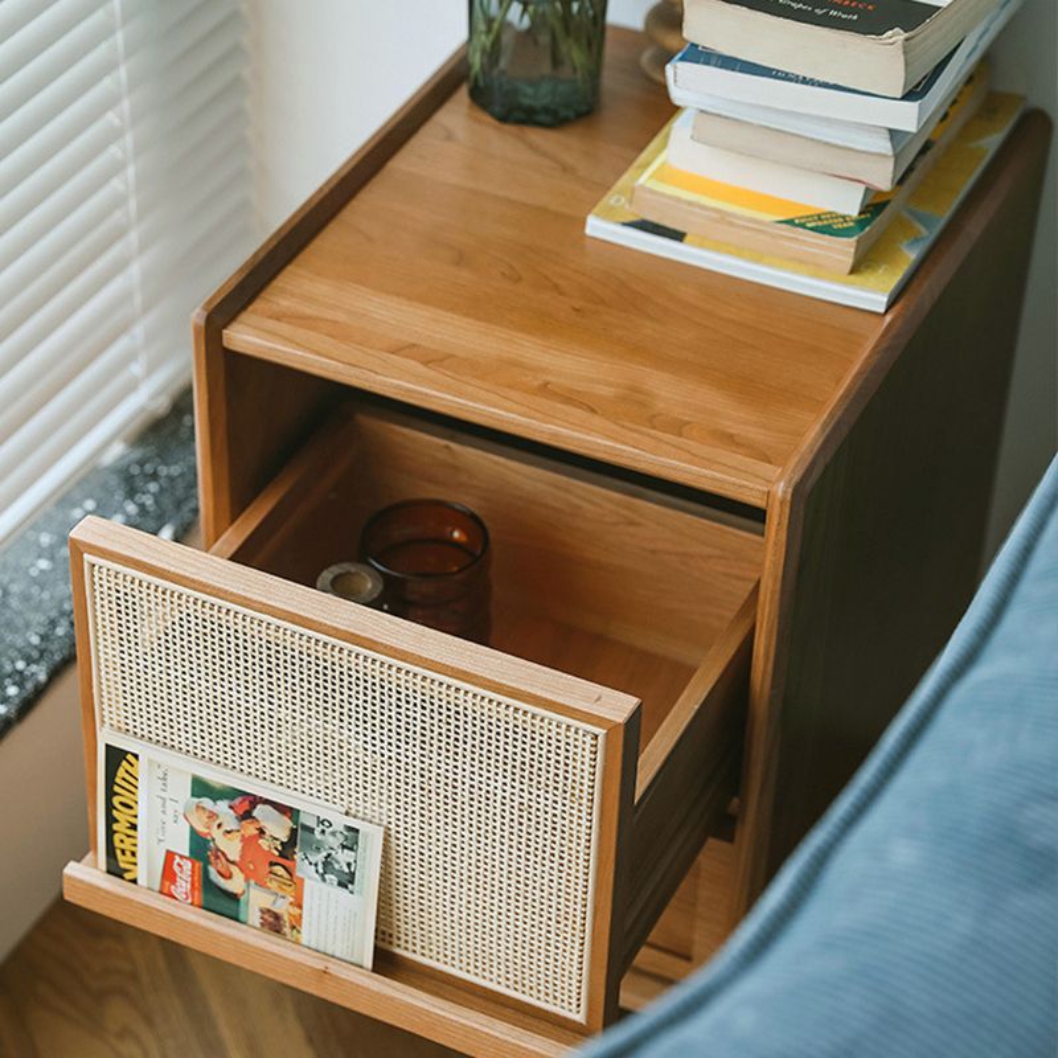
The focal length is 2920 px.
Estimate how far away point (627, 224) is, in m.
1.861
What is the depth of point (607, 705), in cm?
155.4
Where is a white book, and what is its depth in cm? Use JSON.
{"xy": [763, 173], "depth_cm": 182.3}
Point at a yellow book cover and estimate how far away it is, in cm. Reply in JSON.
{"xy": [808, 278], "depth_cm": 181.2}
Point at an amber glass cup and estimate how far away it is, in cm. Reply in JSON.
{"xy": [433, 565], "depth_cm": 190.4}
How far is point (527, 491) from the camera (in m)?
1.932
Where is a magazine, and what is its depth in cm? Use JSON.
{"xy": [238, 849], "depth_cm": 168.9}
